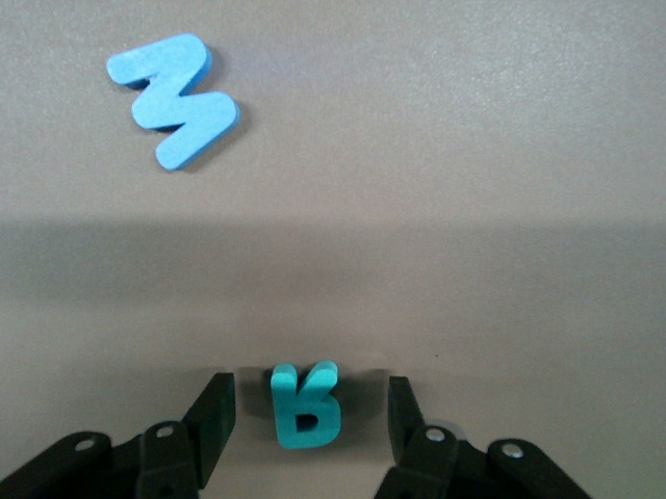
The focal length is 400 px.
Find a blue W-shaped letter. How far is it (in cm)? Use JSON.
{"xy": [170, 67], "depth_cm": 12.6}
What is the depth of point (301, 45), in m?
0.132
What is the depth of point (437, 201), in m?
0.145
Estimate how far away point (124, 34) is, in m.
0.130
